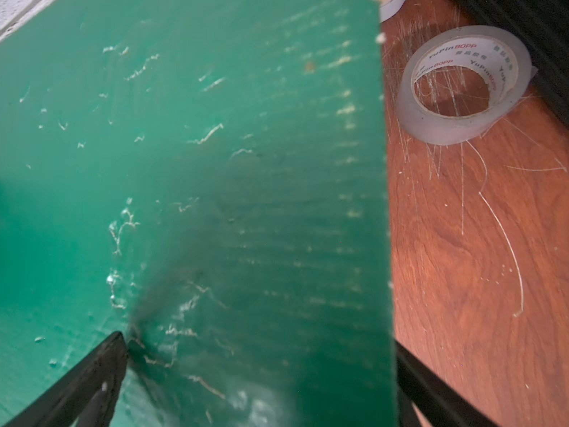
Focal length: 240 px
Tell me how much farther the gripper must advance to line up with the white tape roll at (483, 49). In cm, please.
21.8 cm
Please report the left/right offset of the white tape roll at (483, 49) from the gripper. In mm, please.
227 mm right
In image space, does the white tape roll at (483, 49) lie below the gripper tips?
no
